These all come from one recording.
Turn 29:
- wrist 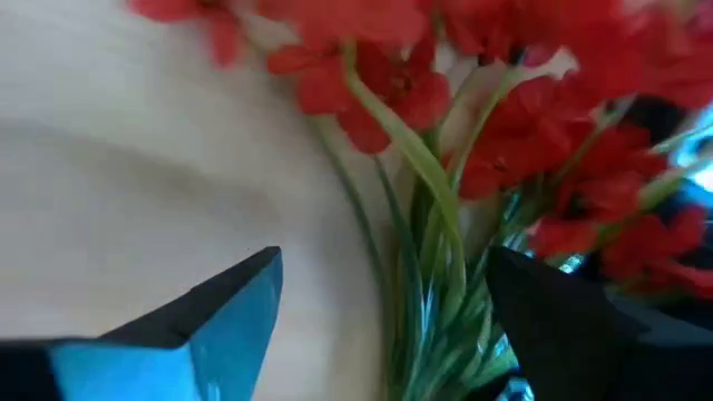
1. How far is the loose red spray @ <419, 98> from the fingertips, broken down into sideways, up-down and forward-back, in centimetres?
right 0.8cm / up 4.6cm / forward 1.1cm
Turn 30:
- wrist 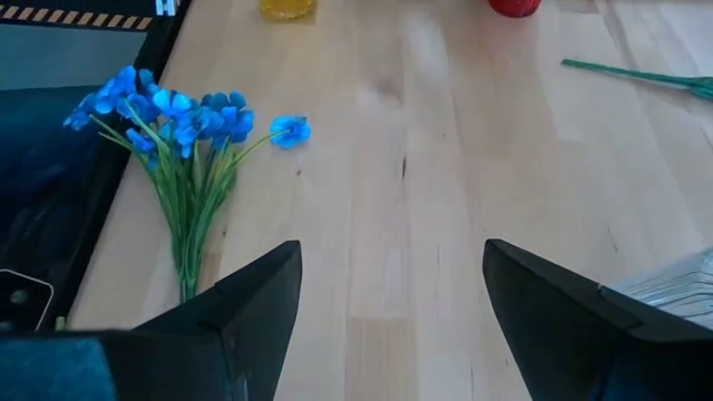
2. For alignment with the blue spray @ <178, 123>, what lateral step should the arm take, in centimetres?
left 14.5cm
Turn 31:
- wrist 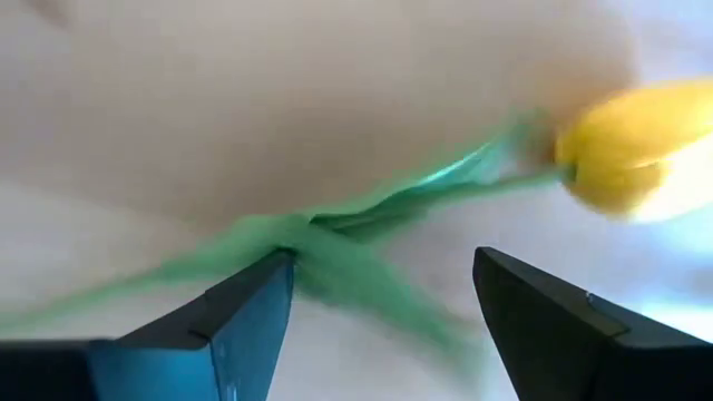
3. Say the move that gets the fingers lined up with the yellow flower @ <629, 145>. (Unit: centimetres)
right 7.3cm / up 3.2cm
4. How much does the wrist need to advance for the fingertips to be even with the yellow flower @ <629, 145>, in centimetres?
1.2cm
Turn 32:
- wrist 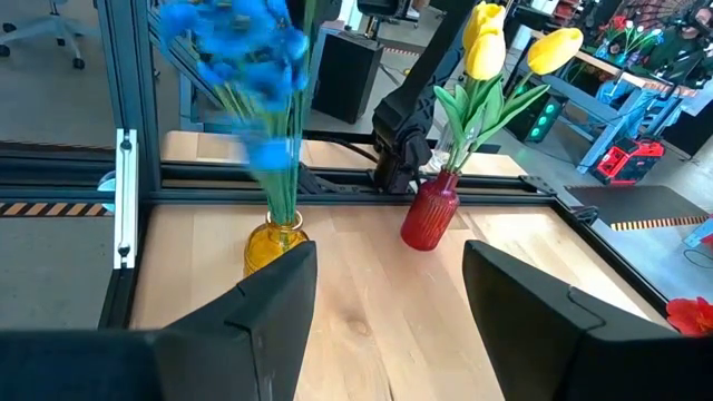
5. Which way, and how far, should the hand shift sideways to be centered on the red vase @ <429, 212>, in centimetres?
right 9.1cm
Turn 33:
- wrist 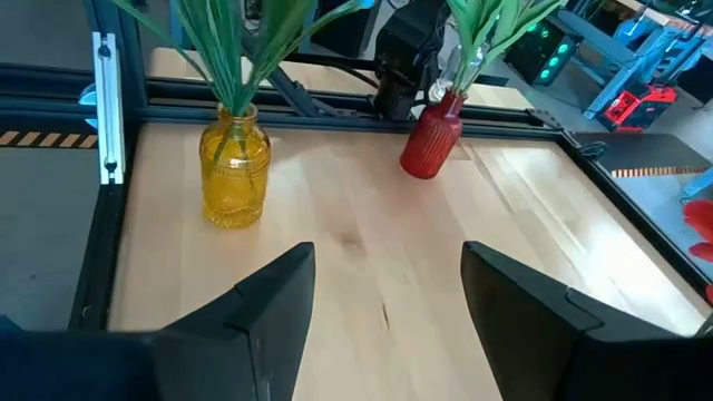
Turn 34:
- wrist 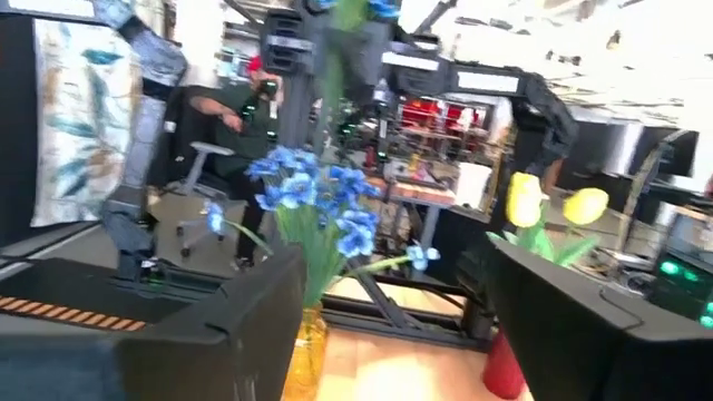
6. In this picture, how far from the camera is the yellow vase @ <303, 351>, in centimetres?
42.8cm
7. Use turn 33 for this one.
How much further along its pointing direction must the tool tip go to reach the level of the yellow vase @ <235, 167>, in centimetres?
20.9cm
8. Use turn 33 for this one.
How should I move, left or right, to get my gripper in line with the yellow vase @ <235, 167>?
left
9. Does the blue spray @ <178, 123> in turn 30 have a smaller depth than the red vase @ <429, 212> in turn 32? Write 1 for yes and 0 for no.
1
